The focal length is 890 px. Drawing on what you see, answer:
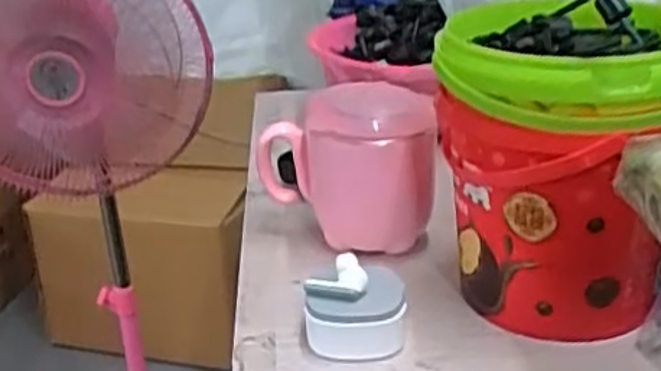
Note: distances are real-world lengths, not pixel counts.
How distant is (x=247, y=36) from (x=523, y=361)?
1190mm

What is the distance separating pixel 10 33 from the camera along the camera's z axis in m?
0.991

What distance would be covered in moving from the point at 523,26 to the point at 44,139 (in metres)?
0.695

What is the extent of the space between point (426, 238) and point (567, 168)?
0.163 meters

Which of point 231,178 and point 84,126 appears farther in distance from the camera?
point 231,178

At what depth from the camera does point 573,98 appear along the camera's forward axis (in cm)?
40.6

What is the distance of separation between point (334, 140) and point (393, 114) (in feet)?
0.129

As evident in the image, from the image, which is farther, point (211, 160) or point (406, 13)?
point (211, 160)

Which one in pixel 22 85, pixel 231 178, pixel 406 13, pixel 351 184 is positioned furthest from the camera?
pixel 231 178

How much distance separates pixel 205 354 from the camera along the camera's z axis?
5.423ft

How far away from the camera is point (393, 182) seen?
1.769ft

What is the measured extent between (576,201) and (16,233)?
1.540 meters

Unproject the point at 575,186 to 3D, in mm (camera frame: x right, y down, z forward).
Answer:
(115, 1, 425)

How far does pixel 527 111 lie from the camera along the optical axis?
414mm

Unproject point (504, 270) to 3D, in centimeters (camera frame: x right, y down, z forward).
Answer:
(9.0, 4.4, 46.7)

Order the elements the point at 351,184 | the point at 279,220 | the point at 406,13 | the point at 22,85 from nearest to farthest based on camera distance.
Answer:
the point at 351,184 < the point at 279,220 < the point at 406,13 < the point at 22,85

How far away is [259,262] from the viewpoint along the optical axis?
1.848ft

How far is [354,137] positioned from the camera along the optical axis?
52.4 cm

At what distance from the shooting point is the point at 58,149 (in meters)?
1.026

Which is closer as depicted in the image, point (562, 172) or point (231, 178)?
point (562, 172)

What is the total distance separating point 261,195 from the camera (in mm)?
637

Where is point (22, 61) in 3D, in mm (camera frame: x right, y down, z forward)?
(-345, -139, 984)

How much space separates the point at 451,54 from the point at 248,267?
18.8 centimetres
